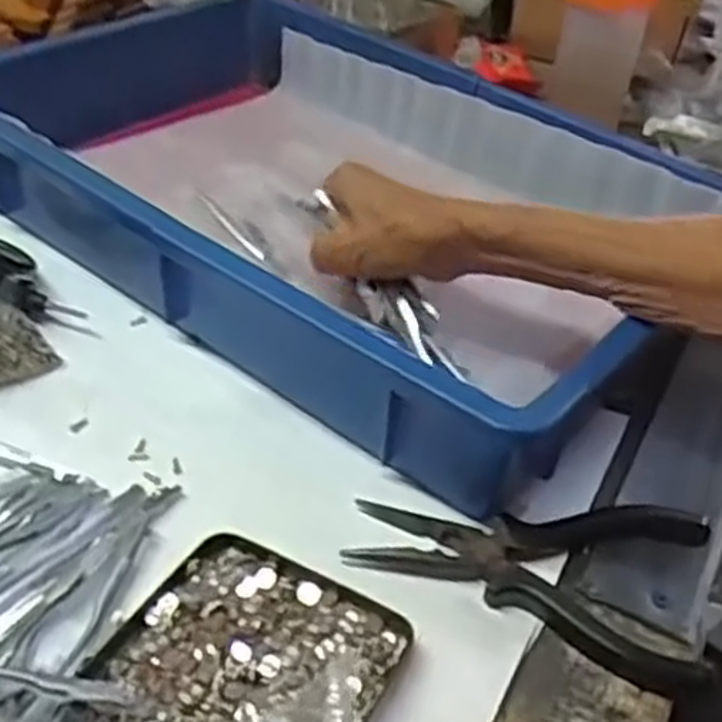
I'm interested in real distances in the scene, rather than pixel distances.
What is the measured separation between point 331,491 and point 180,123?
373mm

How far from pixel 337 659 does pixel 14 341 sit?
23.8 centimetres

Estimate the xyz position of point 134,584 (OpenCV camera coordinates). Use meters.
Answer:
(-0.091, 0.090, 0.387)

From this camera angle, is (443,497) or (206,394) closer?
(443,497)

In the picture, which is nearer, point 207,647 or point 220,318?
point 207,647

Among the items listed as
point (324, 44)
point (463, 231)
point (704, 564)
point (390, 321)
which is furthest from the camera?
point (324, 44)

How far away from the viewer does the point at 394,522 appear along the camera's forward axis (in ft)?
1.382

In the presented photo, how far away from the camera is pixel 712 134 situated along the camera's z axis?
2.377 ft

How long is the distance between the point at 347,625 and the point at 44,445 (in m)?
0.173

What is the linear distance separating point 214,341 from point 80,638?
0.622ft

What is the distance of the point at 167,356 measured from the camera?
1.675ft

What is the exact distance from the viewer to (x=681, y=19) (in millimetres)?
756

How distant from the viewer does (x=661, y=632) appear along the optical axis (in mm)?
391

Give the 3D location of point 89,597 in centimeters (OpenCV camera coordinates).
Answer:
(-10.6, 9.2, 37.5)

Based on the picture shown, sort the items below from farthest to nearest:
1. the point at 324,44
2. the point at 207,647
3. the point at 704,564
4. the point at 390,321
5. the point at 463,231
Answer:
the point at 324,44 → the point at 390,321 → the point at 463,231 → the point at 704,564 → the point at 207,647

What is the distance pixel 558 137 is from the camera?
2.020ft

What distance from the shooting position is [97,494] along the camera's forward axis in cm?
42.4

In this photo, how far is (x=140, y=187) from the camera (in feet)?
2.057

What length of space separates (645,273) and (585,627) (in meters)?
0.156

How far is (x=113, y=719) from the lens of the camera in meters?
0.339

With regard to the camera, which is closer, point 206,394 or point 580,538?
point 580,538

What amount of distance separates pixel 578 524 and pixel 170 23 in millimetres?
523

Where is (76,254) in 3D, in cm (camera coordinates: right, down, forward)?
(-17.0, -6.4, 57.1)
